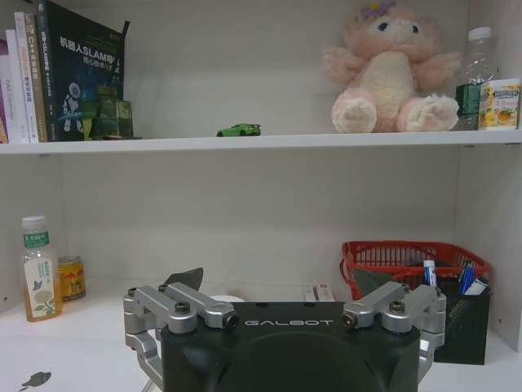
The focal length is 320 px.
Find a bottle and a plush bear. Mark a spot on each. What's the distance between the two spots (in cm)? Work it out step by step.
Bottle: at (40, 267), depth ~ 61.8 cm
Plush bear: at (391, 69), depth ~ 57.1 cm
Gap in the image plane ~ 75.5 cm
Depth gap = 61.8 - 57.1 = 4.7 cm
Straight-line distance = sqrt(gap in the image plane**2 + depth gap**2) = sqrt(75.5**2 + 4.7**2) = 75.6 cm
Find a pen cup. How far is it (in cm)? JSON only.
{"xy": [462, 315], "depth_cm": 47.0}
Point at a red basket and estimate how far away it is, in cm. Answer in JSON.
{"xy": [412, 257], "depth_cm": 72.1}
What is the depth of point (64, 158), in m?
0.817
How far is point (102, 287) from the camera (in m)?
0.788
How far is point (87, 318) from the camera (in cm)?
63.7
